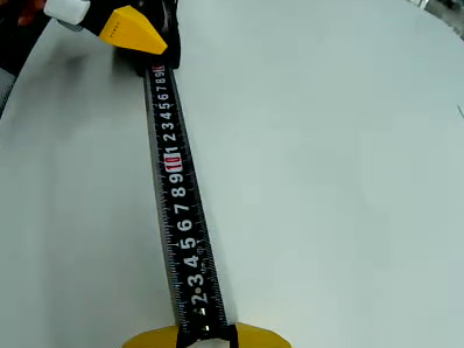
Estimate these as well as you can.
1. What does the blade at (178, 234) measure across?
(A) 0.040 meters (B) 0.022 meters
B
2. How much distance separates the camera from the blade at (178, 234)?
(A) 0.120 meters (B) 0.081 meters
A
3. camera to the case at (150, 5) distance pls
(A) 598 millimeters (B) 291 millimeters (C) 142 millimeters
C
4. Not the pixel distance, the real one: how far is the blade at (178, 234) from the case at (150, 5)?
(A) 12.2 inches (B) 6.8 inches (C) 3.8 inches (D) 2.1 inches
B
